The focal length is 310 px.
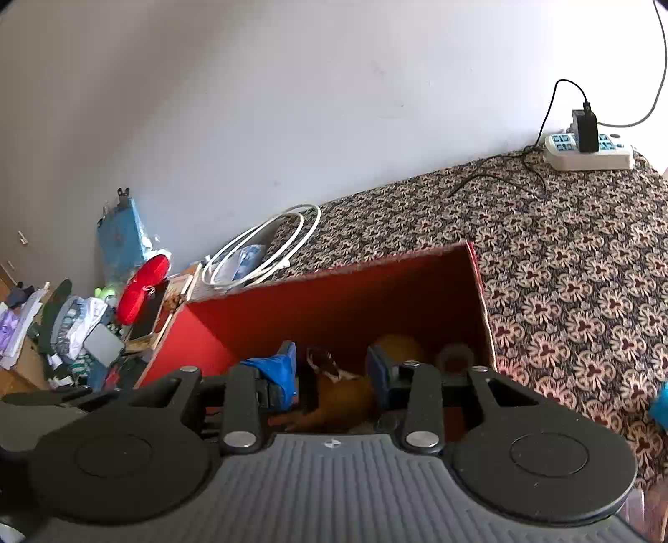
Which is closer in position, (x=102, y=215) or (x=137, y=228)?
(x=137, y=228)

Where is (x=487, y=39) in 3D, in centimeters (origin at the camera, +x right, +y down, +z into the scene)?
(26.3, -40.2, 37.3)

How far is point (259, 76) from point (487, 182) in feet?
1.49

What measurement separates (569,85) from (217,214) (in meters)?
0.83

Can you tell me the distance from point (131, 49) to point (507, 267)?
0.82 metres

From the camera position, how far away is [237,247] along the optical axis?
2.232ft

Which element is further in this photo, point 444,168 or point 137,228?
point 137,228

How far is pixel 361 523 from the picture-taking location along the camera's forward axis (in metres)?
0.04

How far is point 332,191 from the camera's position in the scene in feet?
2.08

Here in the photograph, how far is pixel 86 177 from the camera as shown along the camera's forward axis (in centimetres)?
68.4

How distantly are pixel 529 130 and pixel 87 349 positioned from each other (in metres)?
0.94

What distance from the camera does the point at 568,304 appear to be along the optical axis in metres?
0.25

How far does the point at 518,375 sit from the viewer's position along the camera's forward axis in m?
0.23

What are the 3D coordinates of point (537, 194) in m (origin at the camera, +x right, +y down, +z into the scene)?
(0.301, -0.116, 0.380)

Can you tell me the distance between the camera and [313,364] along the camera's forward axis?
0.30m

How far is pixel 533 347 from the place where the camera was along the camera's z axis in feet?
0.78

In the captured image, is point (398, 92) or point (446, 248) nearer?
point (446, 248)

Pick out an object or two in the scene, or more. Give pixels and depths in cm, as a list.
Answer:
- gourd [396,347]: 24.7 cm
